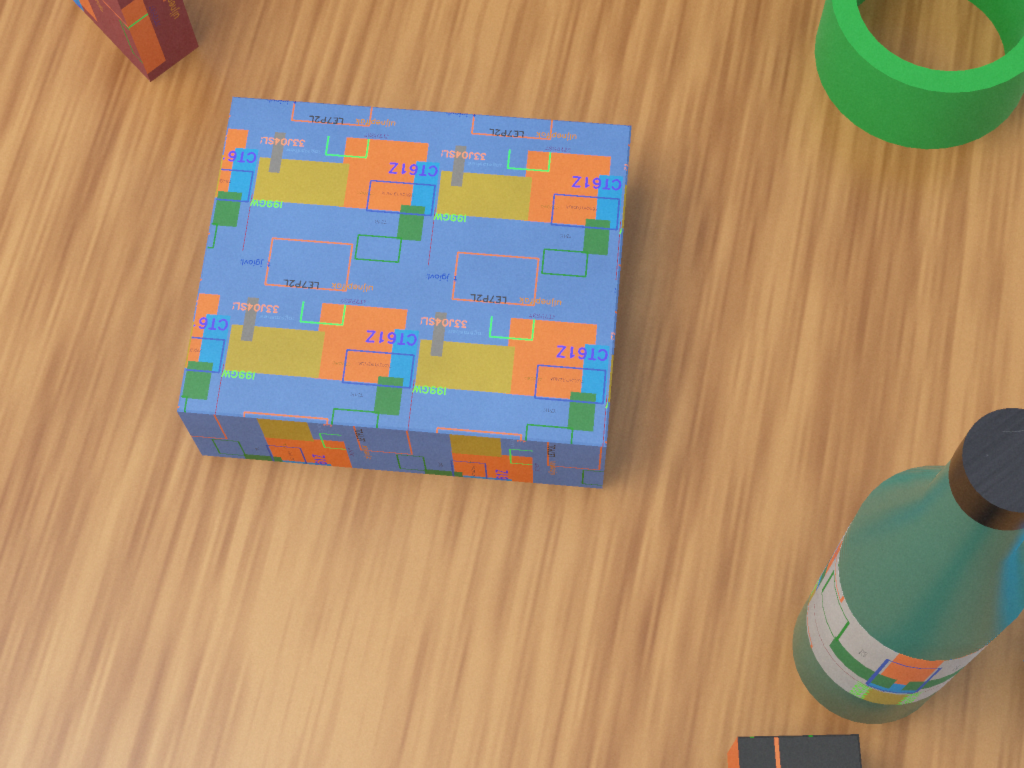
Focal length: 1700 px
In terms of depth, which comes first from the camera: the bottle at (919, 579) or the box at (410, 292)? the bottle
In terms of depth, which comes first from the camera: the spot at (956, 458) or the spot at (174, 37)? the spot at (956, 458)
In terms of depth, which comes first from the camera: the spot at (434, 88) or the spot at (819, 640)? the spot at (819, 640)
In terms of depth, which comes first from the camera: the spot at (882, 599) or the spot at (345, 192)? the spot at (882, 599)
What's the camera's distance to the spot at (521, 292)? 67.7 cm
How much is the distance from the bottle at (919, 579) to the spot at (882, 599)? 2.1 cm
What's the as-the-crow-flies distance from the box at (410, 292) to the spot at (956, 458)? 27.1 cm
